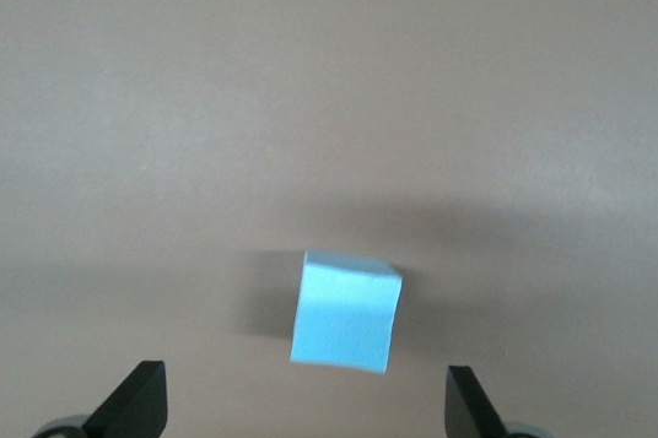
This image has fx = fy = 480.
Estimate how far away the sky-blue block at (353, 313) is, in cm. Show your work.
Actual span ≈ 5.8 cm
Opposite edges: (297, 305), (395, 319)
Apparent span = √((395 - 297)² + (319 - 305)²) = 99 px
Depth = focal length × actual span / apparent span = 480 × 5.8 / 99 = 28.1 cm
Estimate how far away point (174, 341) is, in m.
0.335
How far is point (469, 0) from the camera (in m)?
0.332
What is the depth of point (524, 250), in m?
0.344
